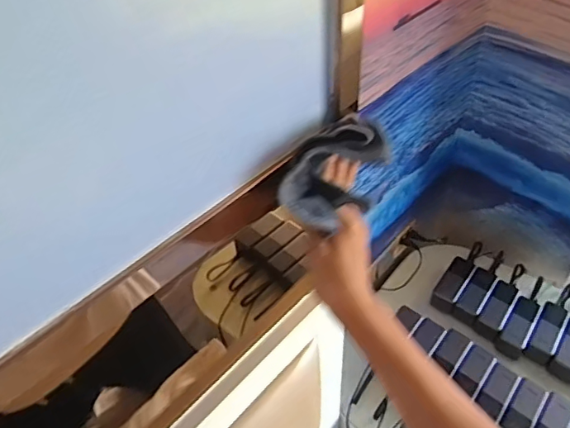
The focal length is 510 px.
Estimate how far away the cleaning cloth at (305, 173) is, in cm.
43.9
